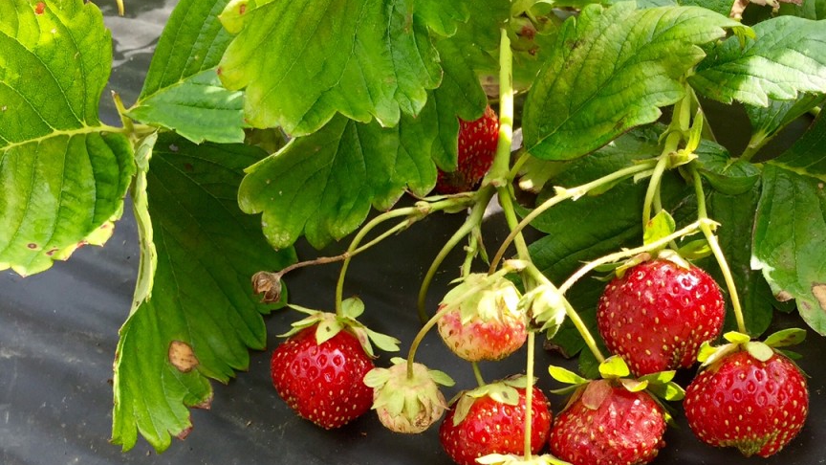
### Figure out the length of the strawberry calyx at <621, 379>. (in inches)
Best guess, 1.2 inches.

### Please work out how wide the red ripe strawberry at <660, 315> is. (in inches)
It's about 1.1 inches across.

### Hey, which is nearer the camera, the green leaf at <189, 290> or the red ripe strawberry at <660, 315>?
The red ripe strawberry.

